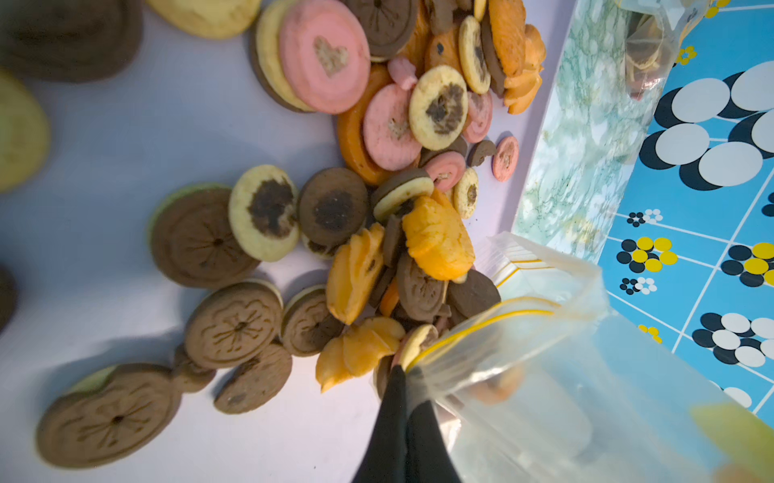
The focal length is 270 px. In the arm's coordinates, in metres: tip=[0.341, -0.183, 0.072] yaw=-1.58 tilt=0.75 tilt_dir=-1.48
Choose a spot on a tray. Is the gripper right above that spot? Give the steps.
Tray: at (181, 123)
Where the gripper would land: (370, 351)
Gap right in the image ≈ -0.035 m
Gap up in the image ≈ 0.080 m
Image right, in the arm's axes = (cos(yaw), sin(yaw)) = (cos(-1.58), sin(-1.58)) = (-0.009, -1.000)
Image up, in the arm's axes = (-sin(yaw), cos(yaw)) = (1.000, -0.009)
Move = gap right × image right + gap up × image up = -0.035 × (-0.009, -1.000) + 0.080 × (1.000, -0.009) = (0.080, 0.034) m
New position = tip + move = (0.341, -0.183) + (0.080, 0.034) = (0.421, -0.149) m
Length of the move = √(0.080² + 0.034²) = 0.087 m
Lined up (within 0.02 m)? 0.087 ≥ 0.02, so no
